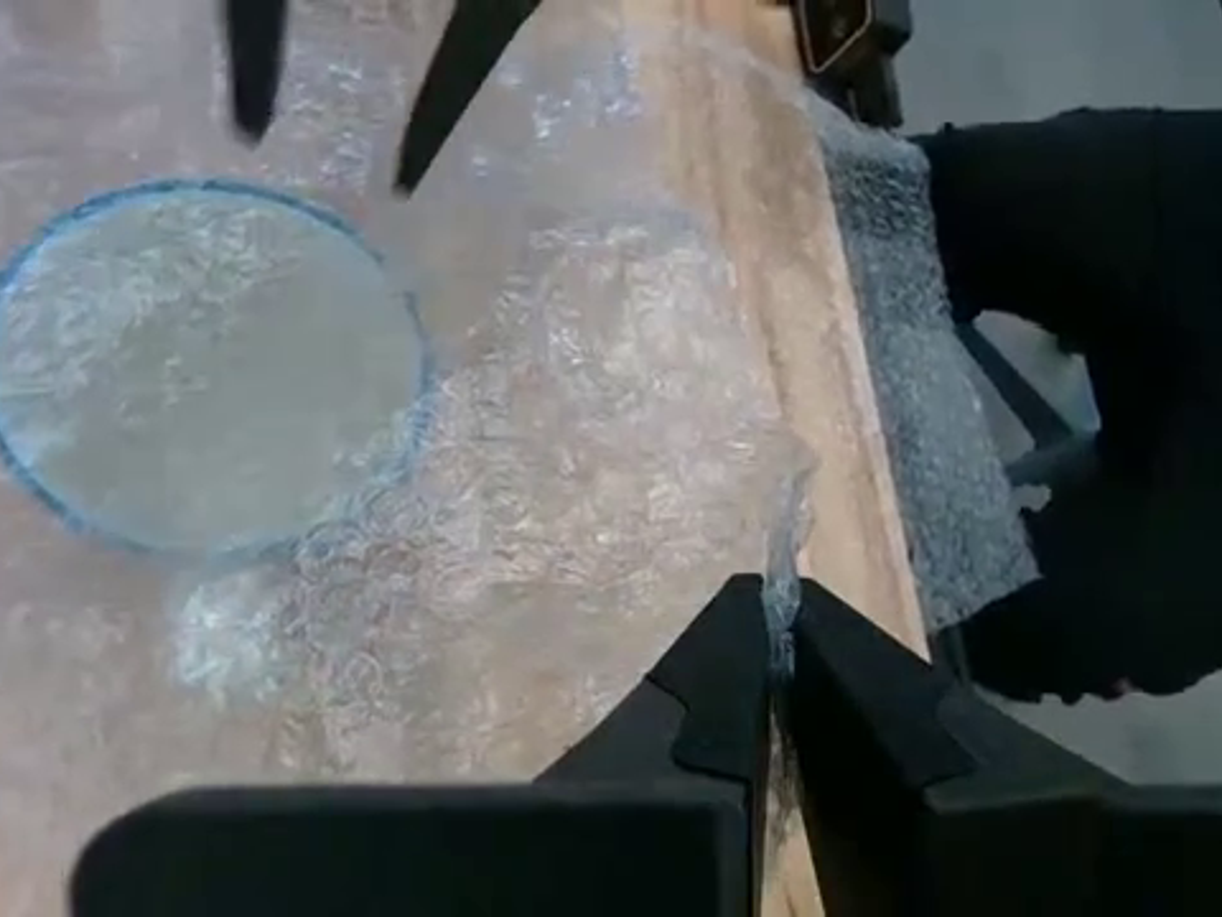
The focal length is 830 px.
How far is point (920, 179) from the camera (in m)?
0.422
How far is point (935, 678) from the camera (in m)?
0.074
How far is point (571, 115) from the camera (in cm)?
34.2
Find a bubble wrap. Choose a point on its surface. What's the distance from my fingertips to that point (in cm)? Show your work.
Where the fingertips would meet: pixel (778, 611), depth ≈ 11.0 cm
Bubble wrap: pixel (963, 531), depth ≈ 39.2 cm
Ahead = object depth − fingertip depth = 39.2 − 11.0 = 28.2 cm
Right of the fingertips ≈ 11.4 cm
Down from the fingertips ≈ 1.1 cm
Distance = √(ahead² + right² + down²) = √(28.2² + 11.4² + 1.1²) = 30.4 cm
